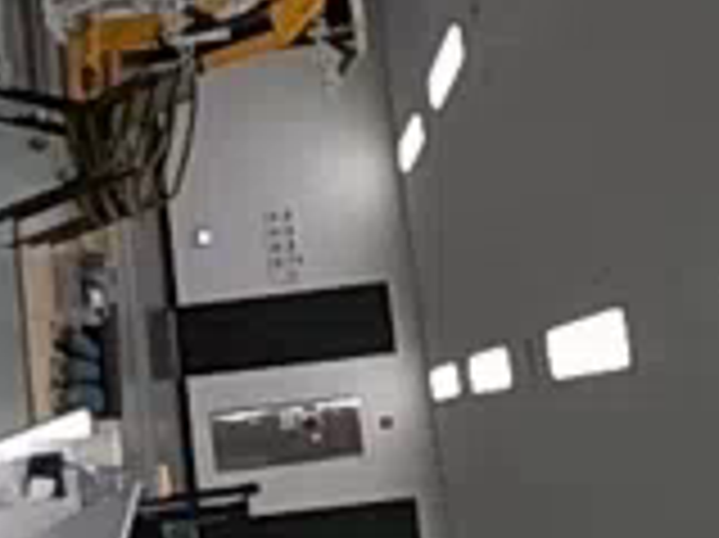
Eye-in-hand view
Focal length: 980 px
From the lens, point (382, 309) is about 25.6 ft away.
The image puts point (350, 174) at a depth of 26.2 ft.
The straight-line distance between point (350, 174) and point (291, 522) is 9.2 ft.
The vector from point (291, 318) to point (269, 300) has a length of 0.7 ft.
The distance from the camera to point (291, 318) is 25.2 ft.
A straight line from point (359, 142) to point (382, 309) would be 4.5 ft long.
